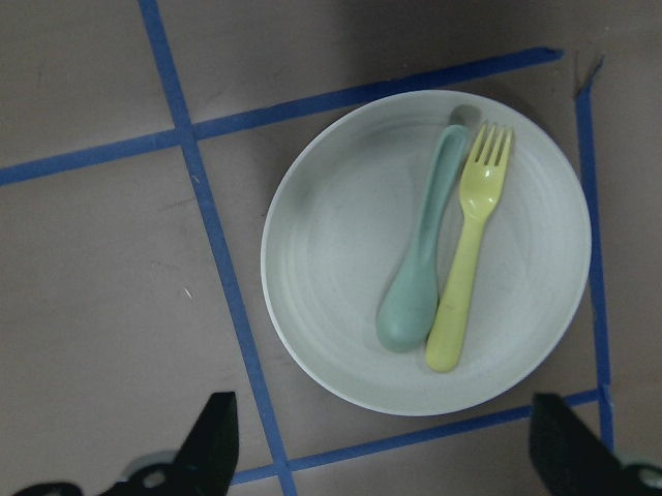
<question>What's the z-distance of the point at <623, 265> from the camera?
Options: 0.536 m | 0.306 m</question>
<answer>0.306 m</answer>
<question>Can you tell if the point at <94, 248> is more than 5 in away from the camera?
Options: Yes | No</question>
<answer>Yes</answer>
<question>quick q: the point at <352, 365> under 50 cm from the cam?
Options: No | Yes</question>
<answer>Yes</answer>
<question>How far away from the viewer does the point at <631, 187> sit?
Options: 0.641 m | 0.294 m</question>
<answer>0.294 m</answer>
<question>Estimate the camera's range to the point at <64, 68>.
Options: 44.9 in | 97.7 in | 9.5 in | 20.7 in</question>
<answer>9.5 in</answer>
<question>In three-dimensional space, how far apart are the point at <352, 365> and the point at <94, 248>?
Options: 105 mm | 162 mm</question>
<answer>162 mm</answer>
